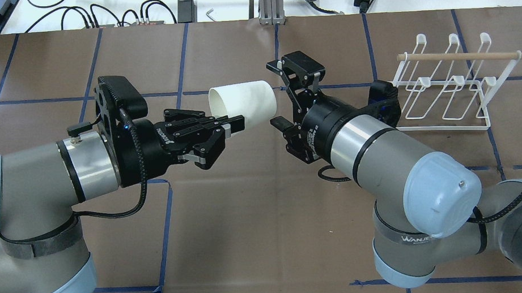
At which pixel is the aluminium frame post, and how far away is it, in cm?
(271, 9), 102.7 cm
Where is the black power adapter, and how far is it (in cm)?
(186, 7), 121.6 cm
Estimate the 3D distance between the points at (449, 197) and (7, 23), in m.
1.413
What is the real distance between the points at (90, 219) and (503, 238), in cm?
78.1
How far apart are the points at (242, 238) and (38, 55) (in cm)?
78.2
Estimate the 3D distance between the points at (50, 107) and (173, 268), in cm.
54.3
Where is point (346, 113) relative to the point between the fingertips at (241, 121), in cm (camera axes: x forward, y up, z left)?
-9.4, -0.5, -13.2
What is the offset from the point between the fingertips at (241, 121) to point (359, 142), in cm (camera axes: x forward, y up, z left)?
-13.0, -4.4, -13.8
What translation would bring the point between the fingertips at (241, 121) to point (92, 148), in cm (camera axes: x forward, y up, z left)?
-12.2, -4.9, 15.6
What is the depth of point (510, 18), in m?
1.037
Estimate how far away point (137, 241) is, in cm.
84.1
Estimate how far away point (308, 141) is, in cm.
49.6
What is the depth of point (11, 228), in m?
0.418
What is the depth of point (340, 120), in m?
0.470
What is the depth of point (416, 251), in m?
0.444
